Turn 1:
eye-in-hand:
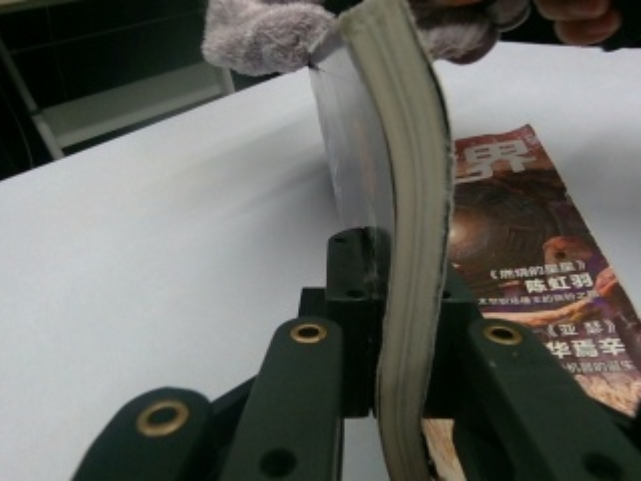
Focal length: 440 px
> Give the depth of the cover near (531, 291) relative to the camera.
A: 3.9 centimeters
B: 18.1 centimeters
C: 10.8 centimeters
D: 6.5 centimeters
B
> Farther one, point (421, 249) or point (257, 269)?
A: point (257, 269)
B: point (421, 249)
A
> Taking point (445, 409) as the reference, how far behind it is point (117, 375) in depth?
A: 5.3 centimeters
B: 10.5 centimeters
B
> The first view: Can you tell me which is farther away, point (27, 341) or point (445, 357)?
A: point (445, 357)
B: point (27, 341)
B
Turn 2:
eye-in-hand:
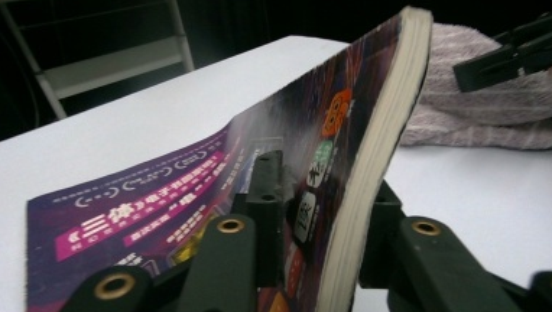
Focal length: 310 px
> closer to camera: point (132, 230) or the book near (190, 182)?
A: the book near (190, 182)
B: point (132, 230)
B
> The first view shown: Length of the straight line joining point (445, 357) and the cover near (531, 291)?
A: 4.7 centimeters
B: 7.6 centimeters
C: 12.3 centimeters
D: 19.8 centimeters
C
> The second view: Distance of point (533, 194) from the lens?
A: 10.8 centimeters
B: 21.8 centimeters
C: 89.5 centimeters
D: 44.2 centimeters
B
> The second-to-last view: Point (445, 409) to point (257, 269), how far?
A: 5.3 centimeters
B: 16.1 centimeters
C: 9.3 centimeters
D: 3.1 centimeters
B
